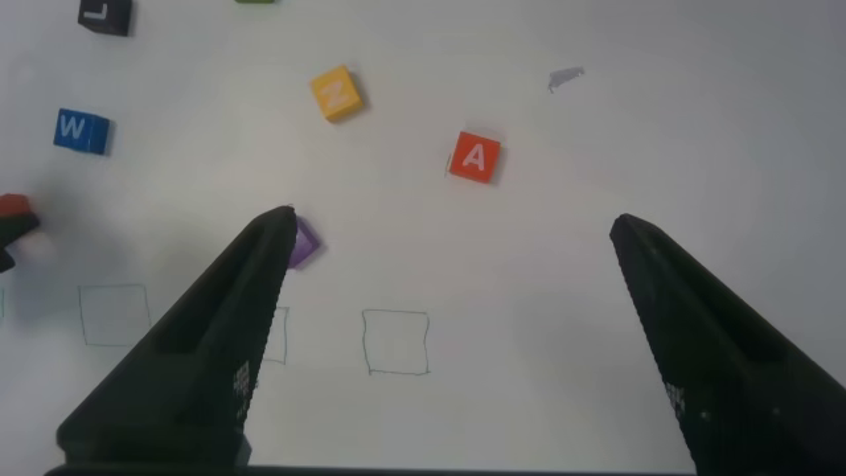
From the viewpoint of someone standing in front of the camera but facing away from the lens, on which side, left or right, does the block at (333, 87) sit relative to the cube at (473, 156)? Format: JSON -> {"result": "left"}
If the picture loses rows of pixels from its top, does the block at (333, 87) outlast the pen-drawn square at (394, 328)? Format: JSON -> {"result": "no"}
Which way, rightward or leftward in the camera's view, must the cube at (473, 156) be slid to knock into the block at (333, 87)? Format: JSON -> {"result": "leftward"}
